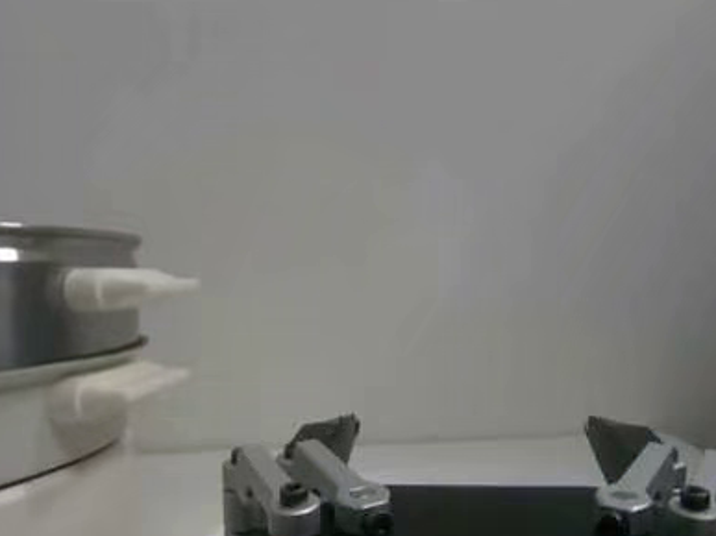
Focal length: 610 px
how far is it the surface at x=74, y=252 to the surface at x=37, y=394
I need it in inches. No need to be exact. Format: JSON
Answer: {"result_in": 3}
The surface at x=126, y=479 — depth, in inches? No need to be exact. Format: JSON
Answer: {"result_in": 17}
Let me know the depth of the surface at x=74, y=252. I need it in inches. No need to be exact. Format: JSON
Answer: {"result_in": 15}
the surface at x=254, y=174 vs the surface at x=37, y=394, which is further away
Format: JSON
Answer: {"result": "surface at x=254, y=174"}
